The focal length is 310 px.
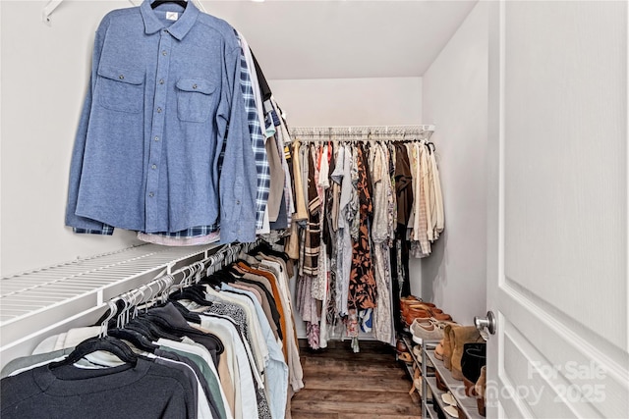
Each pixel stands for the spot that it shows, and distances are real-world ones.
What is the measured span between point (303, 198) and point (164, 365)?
148 cm

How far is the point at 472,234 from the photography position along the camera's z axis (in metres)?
1.73

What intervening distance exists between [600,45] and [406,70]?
2262 millimetres

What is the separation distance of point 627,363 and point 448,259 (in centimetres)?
171

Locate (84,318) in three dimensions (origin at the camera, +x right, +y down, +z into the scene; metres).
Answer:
(-0.69, 0.33, 0.92)

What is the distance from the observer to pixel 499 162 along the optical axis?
2.75 ft

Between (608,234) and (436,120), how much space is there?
6.65 ft

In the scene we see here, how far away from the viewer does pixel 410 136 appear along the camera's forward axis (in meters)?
2.42

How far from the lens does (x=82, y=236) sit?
97 cm

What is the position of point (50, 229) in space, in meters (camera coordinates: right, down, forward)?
(-0.74, 0.05, 0.85)

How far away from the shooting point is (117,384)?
22.6 inches

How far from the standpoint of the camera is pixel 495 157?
0.87 meters

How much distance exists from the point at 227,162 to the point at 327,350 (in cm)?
210

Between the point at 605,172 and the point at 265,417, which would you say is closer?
the point at 605,172

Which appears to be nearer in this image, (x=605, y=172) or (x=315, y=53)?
(x=605, y=172)

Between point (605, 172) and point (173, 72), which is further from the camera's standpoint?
point (173, 72)

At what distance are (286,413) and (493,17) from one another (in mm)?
1646

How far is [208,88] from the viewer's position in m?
0.99

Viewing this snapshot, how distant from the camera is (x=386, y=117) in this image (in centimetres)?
267

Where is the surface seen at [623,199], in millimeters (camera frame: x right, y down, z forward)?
(431, -14, 427)

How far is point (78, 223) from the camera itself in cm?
91

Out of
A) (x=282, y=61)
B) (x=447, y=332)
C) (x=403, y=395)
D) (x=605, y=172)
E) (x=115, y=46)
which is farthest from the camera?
(x=282, y=61)

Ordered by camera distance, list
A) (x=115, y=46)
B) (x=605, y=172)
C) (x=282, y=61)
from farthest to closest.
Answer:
1. (x=282, y=61)
2. (x=115, y=46)
3. (x=605, y=172)
